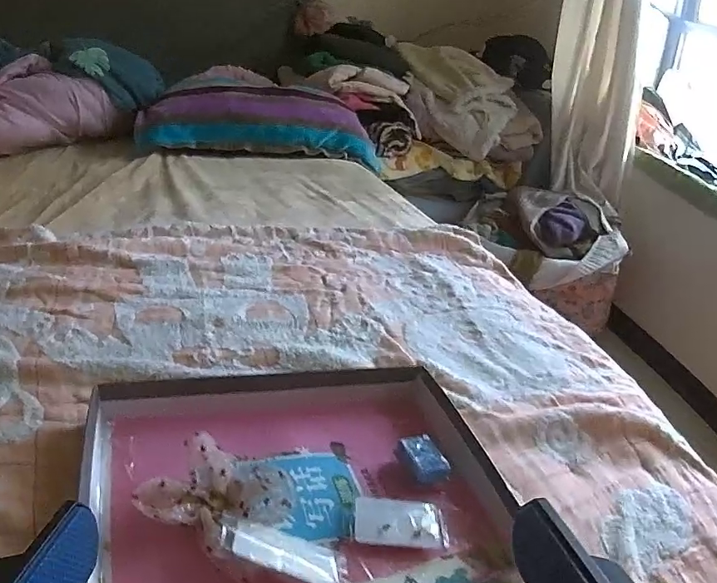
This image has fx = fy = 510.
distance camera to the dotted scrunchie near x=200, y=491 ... 31.2 centimetres
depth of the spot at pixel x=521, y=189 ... 178.2 centimetres
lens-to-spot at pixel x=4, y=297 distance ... 50.3 centimetres
